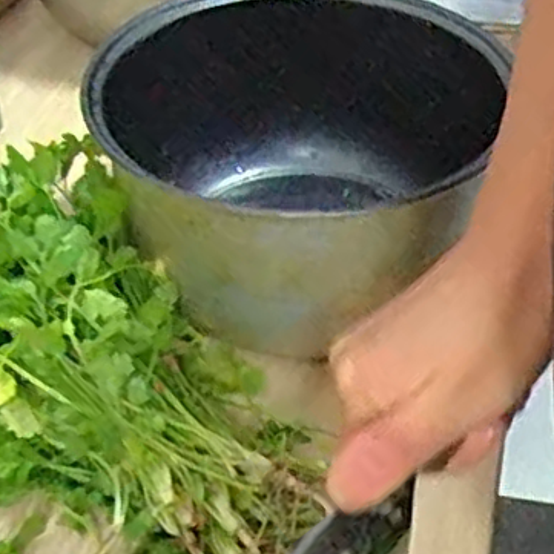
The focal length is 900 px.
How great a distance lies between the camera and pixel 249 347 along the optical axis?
499 mm

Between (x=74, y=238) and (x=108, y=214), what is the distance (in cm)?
2.1

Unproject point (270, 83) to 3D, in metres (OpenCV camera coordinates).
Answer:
(-0.003, -0.129, 0.610)

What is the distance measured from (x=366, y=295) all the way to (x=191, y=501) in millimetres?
133

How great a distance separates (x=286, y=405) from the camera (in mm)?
504

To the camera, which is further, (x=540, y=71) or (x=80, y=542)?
(x=80, y=542)

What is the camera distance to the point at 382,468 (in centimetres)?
27.3

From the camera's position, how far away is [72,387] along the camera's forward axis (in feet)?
1.418

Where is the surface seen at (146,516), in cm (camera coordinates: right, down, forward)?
(-5.9, 11.0, 41.6)

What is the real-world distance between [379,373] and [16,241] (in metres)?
0.242

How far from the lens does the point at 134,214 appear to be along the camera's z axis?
478 millimetres

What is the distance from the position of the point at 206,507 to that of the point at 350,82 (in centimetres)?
34.2

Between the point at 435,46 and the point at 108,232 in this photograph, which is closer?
the point at 108,232

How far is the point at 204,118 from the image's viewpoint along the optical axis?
0.601 metres

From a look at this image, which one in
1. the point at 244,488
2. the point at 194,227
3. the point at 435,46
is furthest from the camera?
the point at 435,46

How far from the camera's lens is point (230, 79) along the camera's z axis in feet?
1.952

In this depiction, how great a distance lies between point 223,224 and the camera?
425mm

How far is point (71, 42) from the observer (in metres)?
0.765

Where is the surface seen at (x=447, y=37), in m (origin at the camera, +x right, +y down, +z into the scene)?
(0.119, -0.166, 0.625)

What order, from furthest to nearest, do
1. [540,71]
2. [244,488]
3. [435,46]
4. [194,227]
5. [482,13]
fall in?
[482,13]
[435,46]
[194,227]
[244,488]
[540,71]

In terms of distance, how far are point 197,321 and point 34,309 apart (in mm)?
88

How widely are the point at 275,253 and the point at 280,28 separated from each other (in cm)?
22.2

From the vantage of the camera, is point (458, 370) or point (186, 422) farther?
point (186, 422)
